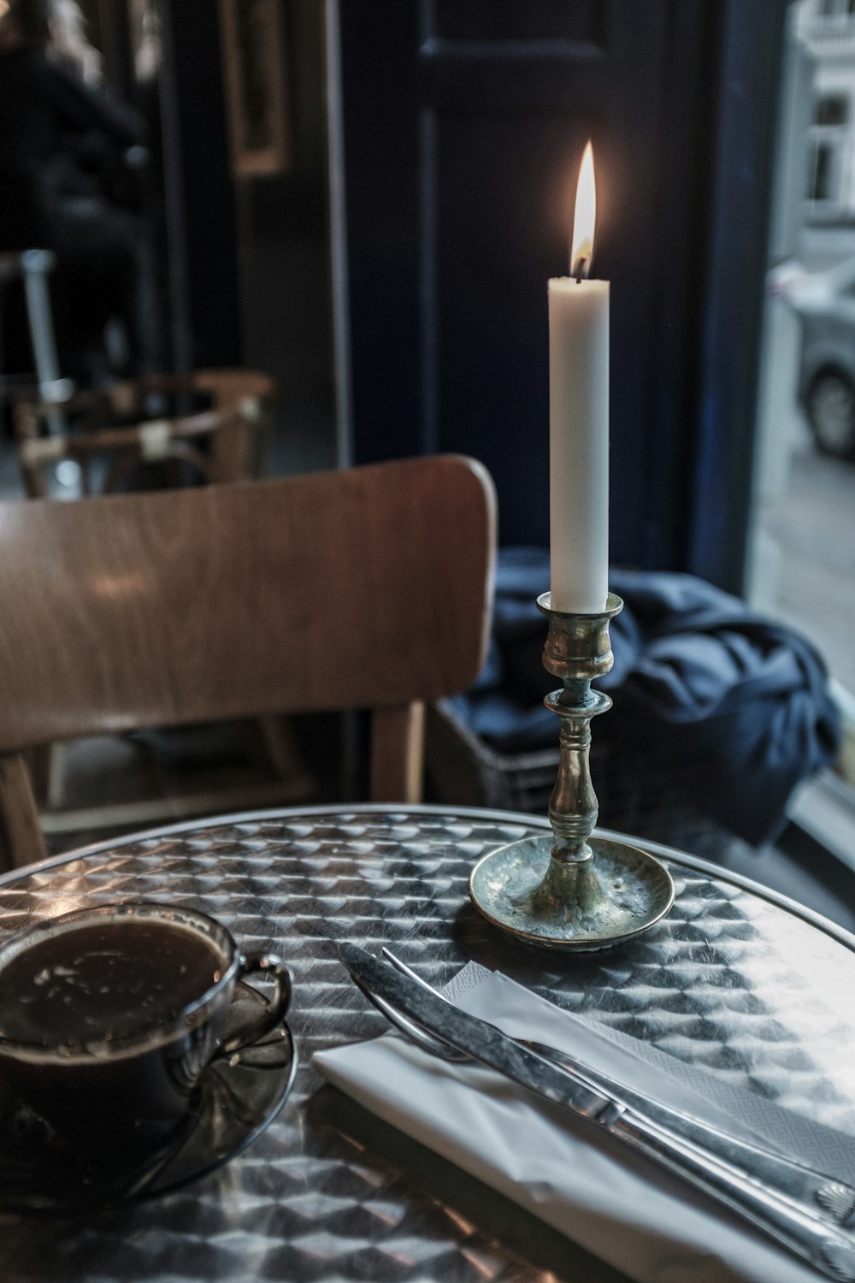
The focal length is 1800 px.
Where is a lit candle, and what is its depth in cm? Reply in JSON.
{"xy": [580, 420], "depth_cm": 62.4}
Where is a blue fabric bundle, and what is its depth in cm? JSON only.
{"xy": [670, 690], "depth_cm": 134.3}
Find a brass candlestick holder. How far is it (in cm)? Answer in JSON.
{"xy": [572, 860], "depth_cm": 68.6}
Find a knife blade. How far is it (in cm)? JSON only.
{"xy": [474, 1036], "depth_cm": 61.2}
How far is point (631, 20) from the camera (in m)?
1.530
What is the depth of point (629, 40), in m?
1.536
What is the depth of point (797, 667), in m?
1.402
